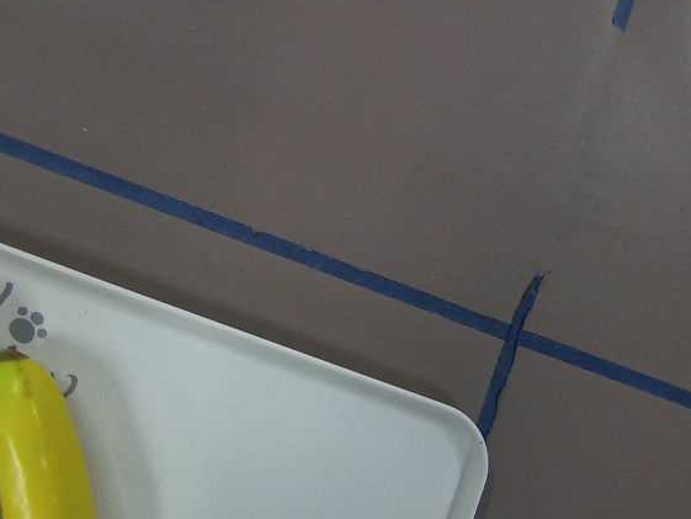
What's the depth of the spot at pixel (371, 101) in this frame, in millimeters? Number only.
342
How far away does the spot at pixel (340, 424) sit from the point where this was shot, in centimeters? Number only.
32.6
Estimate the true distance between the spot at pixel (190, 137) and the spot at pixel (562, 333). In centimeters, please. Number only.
24.9
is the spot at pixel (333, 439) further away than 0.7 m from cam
nope
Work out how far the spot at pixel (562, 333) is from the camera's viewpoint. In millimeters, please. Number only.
346
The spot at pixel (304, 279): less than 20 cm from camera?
nope
